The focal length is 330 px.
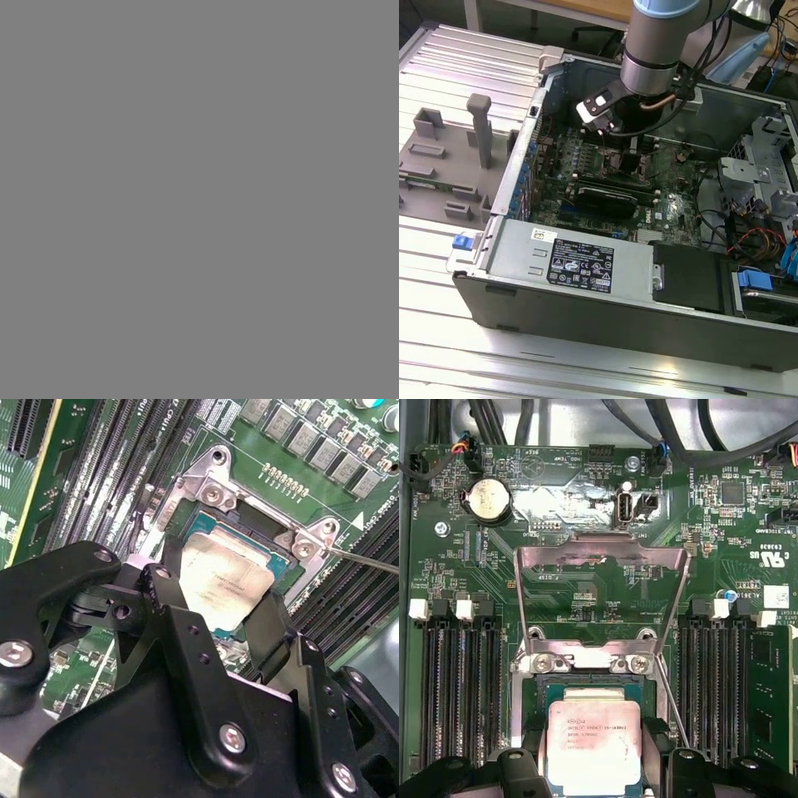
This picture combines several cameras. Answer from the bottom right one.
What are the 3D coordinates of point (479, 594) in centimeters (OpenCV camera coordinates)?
(-5.9, -0.2, 16.0)

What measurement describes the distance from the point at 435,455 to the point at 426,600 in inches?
2.92

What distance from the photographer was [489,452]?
0.164 metres

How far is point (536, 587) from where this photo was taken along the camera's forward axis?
16.3 cm

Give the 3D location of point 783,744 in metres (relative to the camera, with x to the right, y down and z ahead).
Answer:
(0.076, 0.060, 0.139)

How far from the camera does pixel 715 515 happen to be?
174mm

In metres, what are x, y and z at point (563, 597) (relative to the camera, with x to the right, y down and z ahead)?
(-0.018, -0.001, 0.164)

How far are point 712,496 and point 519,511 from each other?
100 millimetres

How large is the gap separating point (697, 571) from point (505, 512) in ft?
0.328

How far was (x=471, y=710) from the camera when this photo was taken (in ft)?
0.508

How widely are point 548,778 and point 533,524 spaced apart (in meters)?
0.121

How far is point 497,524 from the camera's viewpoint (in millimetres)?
163

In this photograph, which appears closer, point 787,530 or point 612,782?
point 612,782

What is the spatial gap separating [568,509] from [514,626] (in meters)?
0.065

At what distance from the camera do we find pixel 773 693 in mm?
146

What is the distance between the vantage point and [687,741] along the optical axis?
16.4 centimetres

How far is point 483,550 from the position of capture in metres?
0.161

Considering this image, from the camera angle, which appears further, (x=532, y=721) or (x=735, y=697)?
(x=735, y=697)

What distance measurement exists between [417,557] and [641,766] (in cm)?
14.7

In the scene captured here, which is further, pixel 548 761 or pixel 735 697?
pixel 735 697

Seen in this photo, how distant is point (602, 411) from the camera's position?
0.185 m
